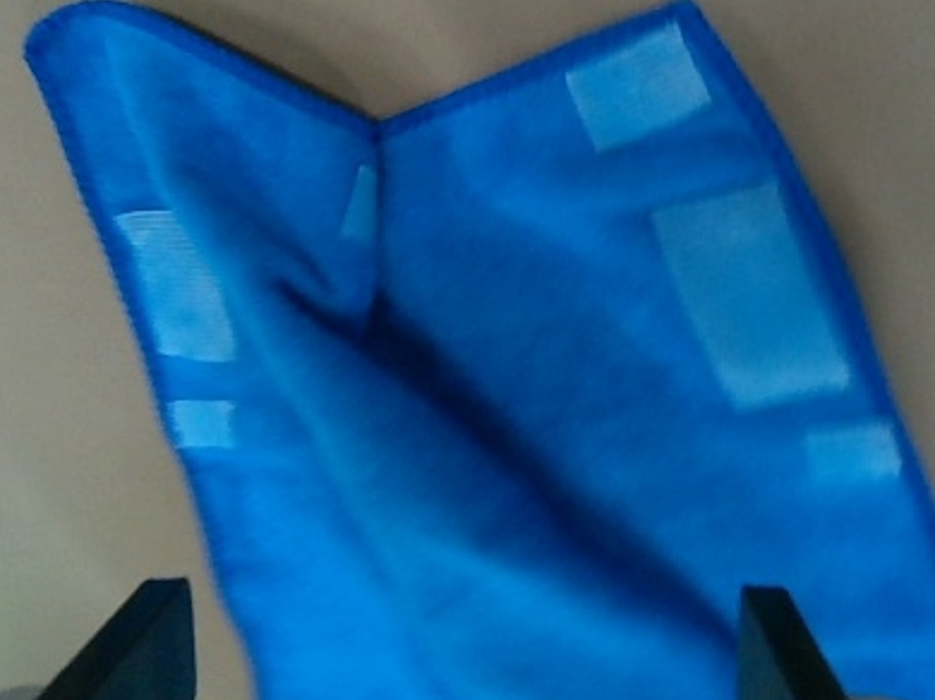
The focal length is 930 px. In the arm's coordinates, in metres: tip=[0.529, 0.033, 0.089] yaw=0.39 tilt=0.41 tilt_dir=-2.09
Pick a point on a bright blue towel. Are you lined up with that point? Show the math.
Bright blue towel: at (511, 358)
Spot straight below the gripper: (601, 377)
Error right in the picture ≈ -0.025 m
Error up in the picture ≈ 0.002 m
Picture right, in the arm's axes = (cos(yaw), sin(yaw)) = (cos(0.39), sin(0.39)) = (0.925, 0.380)
Picture up, in the arm's axes = (-sin(yaw), cos(yaw)) = (-0.380, 0.925)
Move = error right × picture right + error up × picture up = -0.025 × (0.925, 0.380) + 0.002 × (-0.380, 0.925) = (-0.024, -0.008) m
New position = tip + move = (0.529, 0.033) + (-0.024, -0.008) = (0.505, 0.025) m
Length of the move = √((-0.024)² + (-0.008)²) = 0.025 m
Lined up (within 0.02 m)? 0.025 ≥ 0.02, so no
